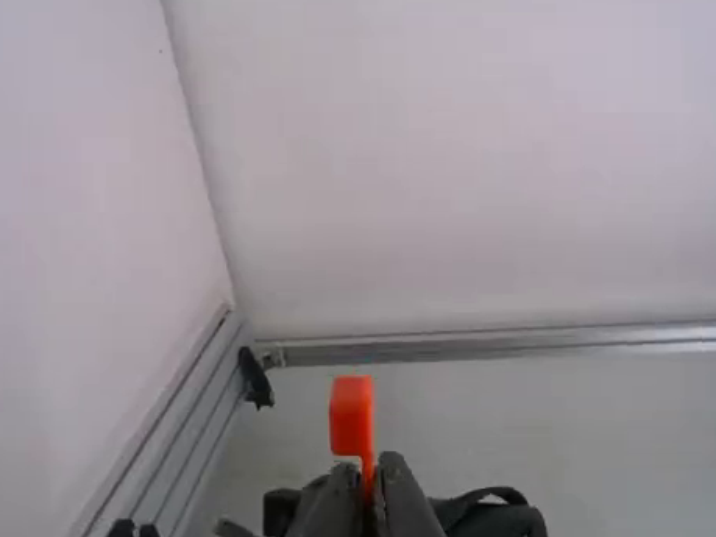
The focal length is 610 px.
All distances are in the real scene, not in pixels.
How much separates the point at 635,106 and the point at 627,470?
1.982 ft

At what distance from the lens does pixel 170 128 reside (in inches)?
32.66

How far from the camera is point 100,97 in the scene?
673 millimetres

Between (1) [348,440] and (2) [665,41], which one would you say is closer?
(1) [348,440]

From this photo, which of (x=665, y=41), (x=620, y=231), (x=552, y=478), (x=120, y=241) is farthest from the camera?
(x=552, y=478)

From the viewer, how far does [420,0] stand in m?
0.781

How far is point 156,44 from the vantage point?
2.661 ft

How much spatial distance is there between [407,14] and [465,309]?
44.3 centimetres

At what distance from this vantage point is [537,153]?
0.839 metres

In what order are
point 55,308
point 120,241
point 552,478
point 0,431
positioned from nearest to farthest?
point 0,431 → point 55,308 → point 120,241 → point 552,478

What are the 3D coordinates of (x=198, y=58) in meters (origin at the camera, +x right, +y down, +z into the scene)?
(-0.225, -0.297, 0.861)

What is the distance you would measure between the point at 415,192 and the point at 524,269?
203 mm

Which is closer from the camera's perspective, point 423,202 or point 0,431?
point 0,431

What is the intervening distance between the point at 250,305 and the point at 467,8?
557 millimetres

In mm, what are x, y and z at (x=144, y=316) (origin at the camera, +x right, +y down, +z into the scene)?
(-255, 57, 729)

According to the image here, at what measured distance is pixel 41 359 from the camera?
0.549 metres

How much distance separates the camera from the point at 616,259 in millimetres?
887

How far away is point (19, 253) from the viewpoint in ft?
1.745

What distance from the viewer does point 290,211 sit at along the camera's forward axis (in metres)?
0.933

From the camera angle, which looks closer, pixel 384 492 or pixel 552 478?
pixel 384 492

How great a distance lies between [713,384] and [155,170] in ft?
2.897

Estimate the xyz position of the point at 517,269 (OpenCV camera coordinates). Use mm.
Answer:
(240, 1, 918)

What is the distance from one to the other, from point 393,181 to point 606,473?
0.617 meters
